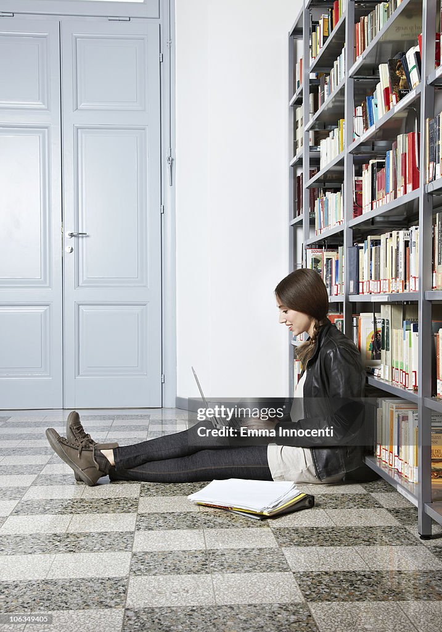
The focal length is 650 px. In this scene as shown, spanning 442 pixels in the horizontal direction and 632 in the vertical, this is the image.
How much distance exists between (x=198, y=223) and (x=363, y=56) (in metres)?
2.15

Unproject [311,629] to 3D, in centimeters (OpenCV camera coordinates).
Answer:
(21, 72, 150)

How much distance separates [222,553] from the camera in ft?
6.52

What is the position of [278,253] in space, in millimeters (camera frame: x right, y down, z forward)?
(398, -430, 4496)

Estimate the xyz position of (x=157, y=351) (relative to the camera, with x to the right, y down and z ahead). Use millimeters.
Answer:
(-481, 268, 4953)

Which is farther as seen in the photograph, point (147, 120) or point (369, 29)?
point (147, 120)

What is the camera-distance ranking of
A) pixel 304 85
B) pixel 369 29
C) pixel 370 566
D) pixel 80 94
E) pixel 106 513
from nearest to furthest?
pixel 370 566 → pixel 106 513 → pixel 369 29 → pixel 304 85 → pixel 80 94

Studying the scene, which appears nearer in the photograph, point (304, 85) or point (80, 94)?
point (304, 85)

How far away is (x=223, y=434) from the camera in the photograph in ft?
8.71

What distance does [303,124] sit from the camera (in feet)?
13.2

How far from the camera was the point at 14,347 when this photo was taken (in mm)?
4883

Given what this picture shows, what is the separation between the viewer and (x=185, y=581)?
5.79 ft

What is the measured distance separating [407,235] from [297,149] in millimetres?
2068

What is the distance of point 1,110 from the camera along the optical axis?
4.81 meters

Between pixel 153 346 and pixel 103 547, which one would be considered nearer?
pixel 103 547

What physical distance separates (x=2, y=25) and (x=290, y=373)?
3.27m

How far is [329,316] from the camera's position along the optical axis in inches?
133

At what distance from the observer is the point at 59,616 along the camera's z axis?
1562mm

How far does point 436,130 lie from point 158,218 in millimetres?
3097

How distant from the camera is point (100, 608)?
160 cm

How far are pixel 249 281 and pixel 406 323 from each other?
6.96 feet

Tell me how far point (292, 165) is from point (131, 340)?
1758 millimetres

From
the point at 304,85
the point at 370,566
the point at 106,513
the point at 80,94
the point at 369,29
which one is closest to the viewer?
the point at 370,566
